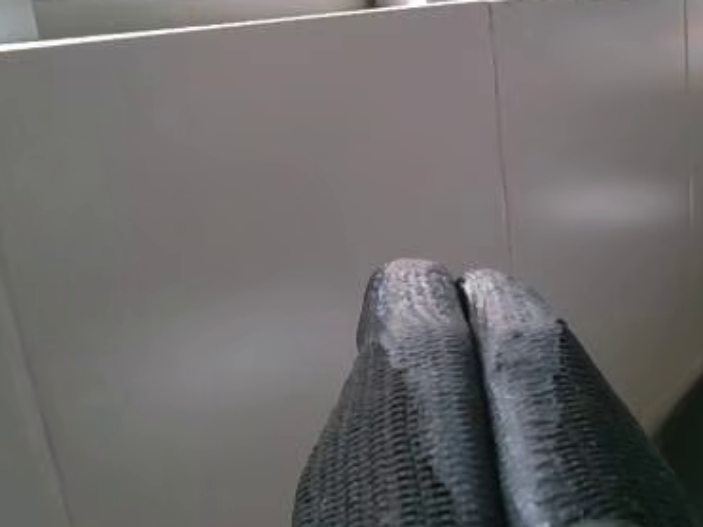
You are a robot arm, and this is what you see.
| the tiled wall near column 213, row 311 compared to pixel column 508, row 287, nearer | pixel column 508, row 287 |
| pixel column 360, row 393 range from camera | 7.0 cm |
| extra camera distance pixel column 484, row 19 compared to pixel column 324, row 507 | 22.0 cm |
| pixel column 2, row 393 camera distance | 17.3 cm |
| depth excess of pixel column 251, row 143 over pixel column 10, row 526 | 3.3 cm |
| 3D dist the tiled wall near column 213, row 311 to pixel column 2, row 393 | 5.5 cm |
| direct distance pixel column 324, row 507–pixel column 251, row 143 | 16.0 cm |
